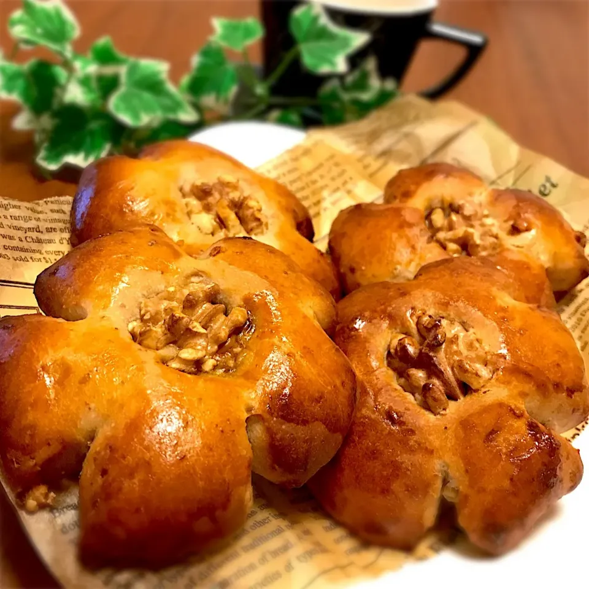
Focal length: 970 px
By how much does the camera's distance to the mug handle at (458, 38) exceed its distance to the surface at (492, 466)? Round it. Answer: 8 inches
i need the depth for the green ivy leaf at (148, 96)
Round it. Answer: 19 inches
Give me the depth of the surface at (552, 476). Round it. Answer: 13 inches
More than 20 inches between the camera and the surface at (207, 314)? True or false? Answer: false
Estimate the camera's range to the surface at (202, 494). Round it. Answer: 12 inches
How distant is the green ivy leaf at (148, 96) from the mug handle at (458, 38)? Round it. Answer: 7 inches
